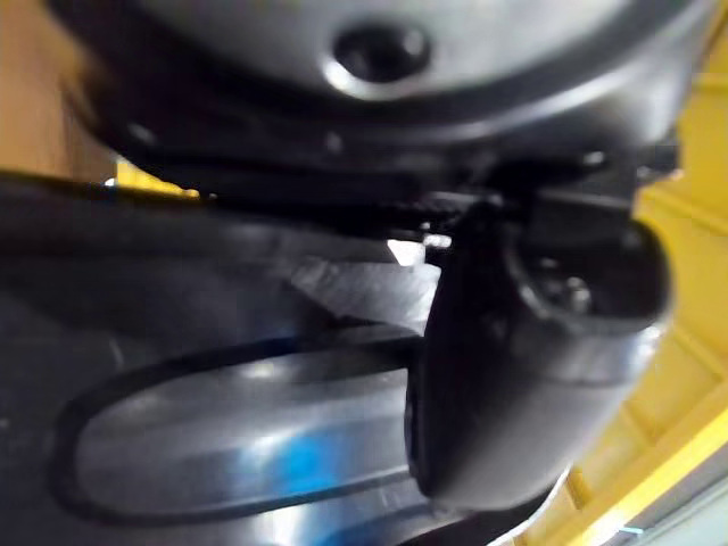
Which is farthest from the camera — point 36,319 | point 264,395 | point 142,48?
point 264,395

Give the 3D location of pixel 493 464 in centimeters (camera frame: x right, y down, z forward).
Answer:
(2.4, 3.5, 7.0)

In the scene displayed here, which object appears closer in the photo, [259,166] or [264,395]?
[259,166]

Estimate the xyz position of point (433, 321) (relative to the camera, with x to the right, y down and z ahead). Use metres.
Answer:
(0.012, 0.006, 0.071)

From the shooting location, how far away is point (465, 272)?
0.060 meters

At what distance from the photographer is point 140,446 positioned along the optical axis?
81 millimetres

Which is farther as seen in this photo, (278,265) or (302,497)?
(302,497)

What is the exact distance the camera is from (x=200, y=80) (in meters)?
0.046

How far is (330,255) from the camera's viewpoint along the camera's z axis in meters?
0.078

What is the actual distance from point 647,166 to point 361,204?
49 mm

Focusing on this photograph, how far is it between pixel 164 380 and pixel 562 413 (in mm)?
84

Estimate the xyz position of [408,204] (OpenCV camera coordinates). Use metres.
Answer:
(0.006, -0.018, 0.068)

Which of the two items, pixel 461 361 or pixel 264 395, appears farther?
pixel 264 395

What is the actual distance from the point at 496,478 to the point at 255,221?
7.4 cm

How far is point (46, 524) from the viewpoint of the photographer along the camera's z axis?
0.074 m

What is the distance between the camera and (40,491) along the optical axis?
7.4 centimetres

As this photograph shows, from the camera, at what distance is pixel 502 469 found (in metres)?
0.071

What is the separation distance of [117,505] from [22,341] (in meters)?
0.046

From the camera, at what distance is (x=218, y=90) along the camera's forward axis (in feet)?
0.154

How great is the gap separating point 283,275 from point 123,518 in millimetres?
72

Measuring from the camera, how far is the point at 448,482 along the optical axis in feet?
0.254

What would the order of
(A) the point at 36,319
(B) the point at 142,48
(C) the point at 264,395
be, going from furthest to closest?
(C) the point at 264,395 > (A) the point at 36,319 > (B) the point at 142,48

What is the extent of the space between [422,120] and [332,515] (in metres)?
0.108
